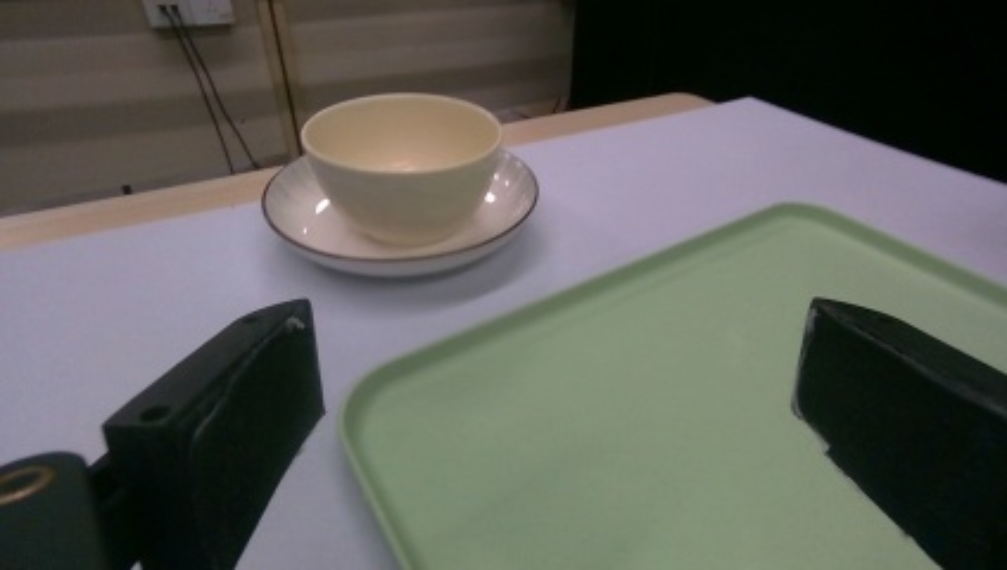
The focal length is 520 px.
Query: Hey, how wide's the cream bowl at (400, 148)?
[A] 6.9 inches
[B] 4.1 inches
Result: B
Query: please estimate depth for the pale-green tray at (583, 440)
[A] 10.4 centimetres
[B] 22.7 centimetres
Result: B
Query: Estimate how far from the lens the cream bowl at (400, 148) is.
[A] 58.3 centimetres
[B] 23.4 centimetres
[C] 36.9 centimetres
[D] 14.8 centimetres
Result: C
